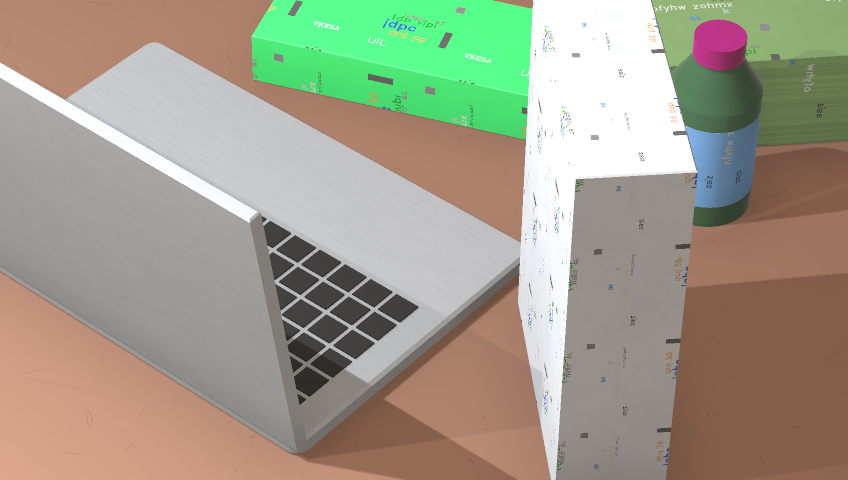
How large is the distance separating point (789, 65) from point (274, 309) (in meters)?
0.41

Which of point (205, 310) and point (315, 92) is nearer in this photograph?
point (205, 310)

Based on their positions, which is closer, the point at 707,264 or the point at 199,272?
the point at 199,272

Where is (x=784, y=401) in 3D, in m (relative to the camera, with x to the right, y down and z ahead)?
(0.197, 0.088, 1.529)

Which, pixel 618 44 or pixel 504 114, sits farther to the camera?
pixel 504 114

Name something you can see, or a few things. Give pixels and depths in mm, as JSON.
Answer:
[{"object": "box", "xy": [404, 56], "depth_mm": 1693}]

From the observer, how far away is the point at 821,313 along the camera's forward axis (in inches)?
62.28

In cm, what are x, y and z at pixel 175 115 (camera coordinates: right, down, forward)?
(-15.0, -7.5, 168.5)

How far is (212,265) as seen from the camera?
140.5cm

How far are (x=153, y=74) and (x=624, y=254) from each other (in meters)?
0.45

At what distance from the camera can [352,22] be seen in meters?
1.72

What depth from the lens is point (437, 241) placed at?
5.264ft

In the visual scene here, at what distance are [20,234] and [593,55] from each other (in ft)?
1.16

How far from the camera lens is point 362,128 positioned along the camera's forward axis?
1.70 meters

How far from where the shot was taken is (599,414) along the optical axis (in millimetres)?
1434

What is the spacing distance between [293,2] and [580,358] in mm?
418

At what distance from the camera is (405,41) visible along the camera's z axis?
170.4cm

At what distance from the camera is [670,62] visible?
5.383ft
